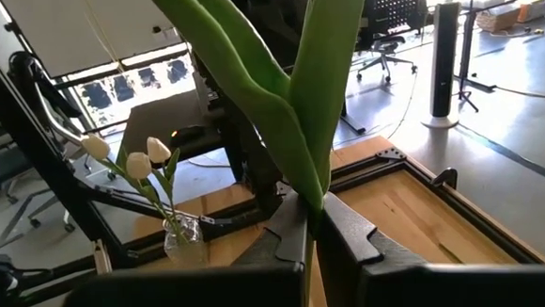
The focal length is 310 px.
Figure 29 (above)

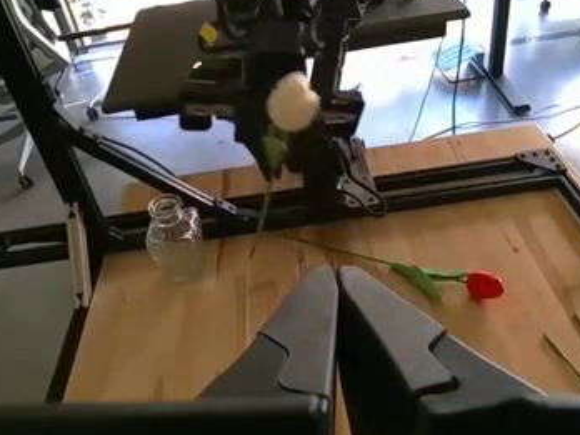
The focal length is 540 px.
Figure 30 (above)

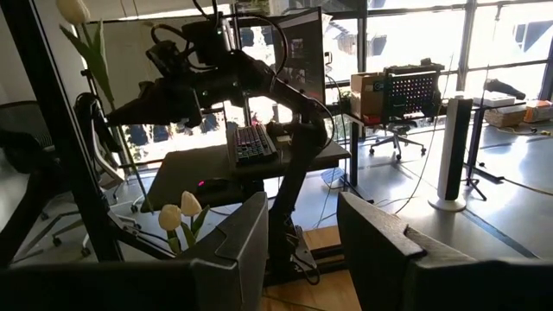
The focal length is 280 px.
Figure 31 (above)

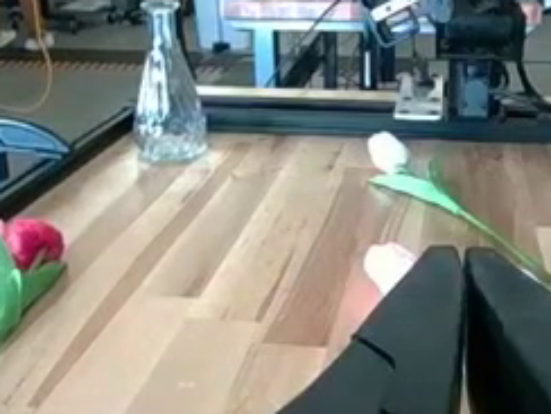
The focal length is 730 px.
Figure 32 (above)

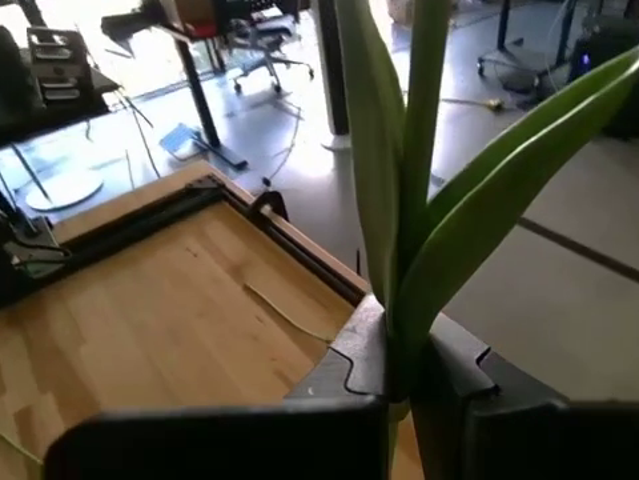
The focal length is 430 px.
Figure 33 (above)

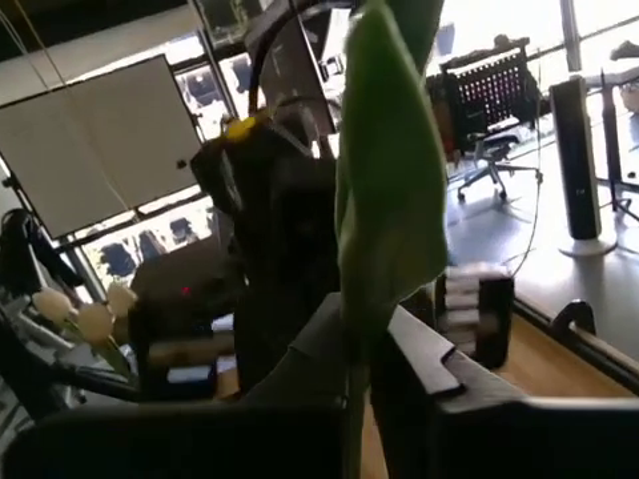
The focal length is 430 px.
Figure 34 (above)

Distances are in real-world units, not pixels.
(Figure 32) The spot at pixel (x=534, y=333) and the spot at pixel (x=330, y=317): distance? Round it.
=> Approximately 0.4 m.
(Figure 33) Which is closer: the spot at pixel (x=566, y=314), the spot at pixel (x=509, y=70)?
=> The spot at pixel (x=566, y=314) is nearer.
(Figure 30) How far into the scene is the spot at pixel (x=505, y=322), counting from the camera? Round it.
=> Close to 0.7 m.
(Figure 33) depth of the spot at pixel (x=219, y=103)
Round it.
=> It's about 3.5 m away.
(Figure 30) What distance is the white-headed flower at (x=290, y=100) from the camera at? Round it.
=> Around 0.5 m.
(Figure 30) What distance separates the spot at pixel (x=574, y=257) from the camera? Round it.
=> I'd estimate 0.7 m.
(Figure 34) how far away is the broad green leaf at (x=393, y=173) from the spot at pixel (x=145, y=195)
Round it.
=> About 3.2 m.
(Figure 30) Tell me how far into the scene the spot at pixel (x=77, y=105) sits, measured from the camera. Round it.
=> About 3.1 m from the camera.
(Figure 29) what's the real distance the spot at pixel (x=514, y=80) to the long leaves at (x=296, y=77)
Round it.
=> roughly 3.6 m
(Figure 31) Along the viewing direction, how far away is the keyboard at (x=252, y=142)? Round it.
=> 1.2 m from the camera.
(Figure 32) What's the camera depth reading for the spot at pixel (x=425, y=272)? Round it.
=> It's about 0.1 m away.
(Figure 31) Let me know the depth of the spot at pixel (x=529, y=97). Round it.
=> That's 4.4 m.
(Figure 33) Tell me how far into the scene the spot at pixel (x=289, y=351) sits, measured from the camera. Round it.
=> About 0.6 m.
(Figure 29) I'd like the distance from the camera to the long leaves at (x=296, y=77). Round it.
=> 0.1 m or so.
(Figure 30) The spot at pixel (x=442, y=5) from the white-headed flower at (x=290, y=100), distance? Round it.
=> Somewhere around 0.8 m.
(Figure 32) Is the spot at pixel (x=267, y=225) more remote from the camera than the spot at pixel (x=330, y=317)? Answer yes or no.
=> Yes.
